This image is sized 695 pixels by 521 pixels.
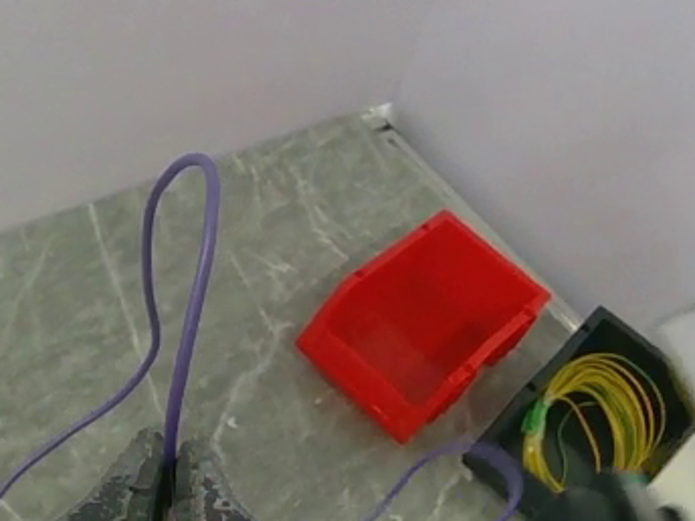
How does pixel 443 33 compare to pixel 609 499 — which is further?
pixel 443 33

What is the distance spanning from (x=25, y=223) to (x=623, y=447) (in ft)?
1.794

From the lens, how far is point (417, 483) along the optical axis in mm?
692

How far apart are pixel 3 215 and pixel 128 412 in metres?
0.209

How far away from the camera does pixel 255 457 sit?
664 mm

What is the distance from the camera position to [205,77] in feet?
2.544

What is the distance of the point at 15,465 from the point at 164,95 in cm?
34.1

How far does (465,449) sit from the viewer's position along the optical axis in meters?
0.729

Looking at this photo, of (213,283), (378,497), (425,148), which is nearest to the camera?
(378,497)

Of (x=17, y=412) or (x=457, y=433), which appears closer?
(x=17, y=412)

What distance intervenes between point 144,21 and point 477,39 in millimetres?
354

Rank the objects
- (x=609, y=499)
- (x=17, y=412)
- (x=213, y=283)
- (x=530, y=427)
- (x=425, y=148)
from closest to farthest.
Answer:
(x=609, y=499), (x=17, y=412), (x=530, y=427), (x=213, y=283), (x=425, y=148)

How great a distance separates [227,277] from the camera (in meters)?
0.772

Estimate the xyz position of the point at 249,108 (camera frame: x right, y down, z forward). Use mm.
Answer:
(-97, -145, 850)

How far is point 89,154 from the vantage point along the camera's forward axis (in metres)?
0.743

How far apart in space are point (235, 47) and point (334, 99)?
0.180 m

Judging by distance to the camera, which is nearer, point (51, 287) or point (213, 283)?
point (51, 287)

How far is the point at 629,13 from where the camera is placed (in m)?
0.781

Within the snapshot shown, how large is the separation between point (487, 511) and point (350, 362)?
0.160 meters

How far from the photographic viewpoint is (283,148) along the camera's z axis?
0.903m

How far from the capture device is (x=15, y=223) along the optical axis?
0.736 metres

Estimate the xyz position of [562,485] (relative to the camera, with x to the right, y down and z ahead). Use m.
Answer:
(0.171, 0.183, 0.724)

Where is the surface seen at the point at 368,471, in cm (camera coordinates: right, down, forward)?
(1.5, 16.7, 68.6)
